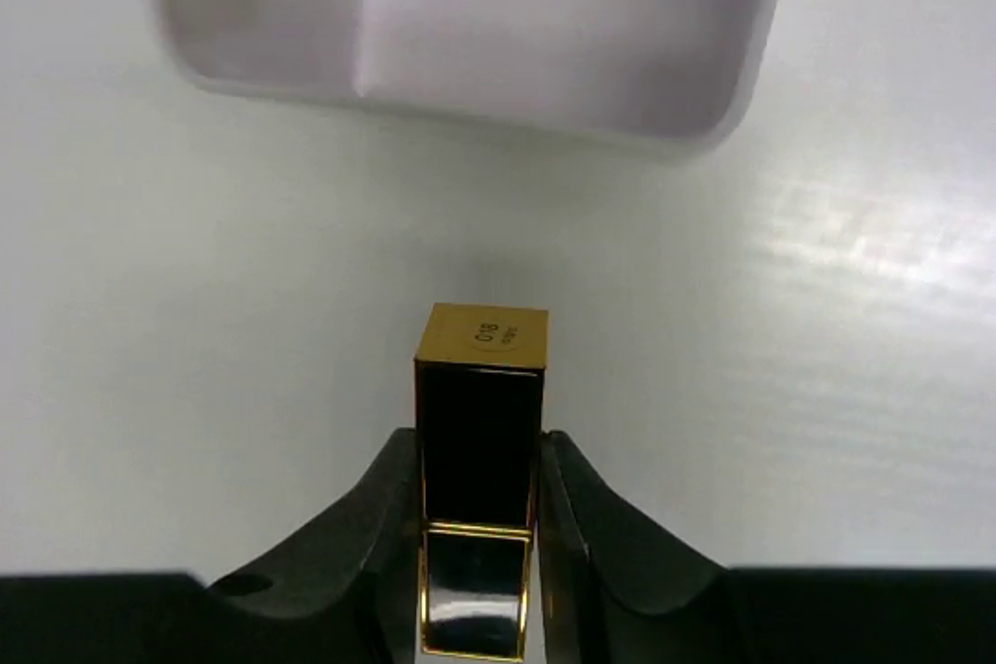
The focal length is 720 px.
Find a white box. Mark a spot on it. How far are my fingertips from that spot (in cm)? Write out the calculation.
Where the fingertips would meet: at (480, 446), depth ≈ 14.9 cm
White box: at (444, 21), depth ≈ 16.7 cm
Ahead = object depth - fingertip depth = 16.7 - 14.9 = 1.8 cm
Right of the fingertips ≈ -0.9 cm
Down from the fingertips ≈ -9.6 cm
Total distance = √(ahead² + right² + down²) = √(1.8² + (-0.9)² + (-9.6)²) = 9.8 cm
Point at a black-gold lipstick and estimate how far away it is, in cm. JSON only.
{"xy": [481, 442], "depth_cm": 12.8}
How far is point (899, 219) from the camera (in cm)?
15.5
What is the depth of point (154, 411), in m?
0.21
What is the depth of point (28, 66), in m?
0.20
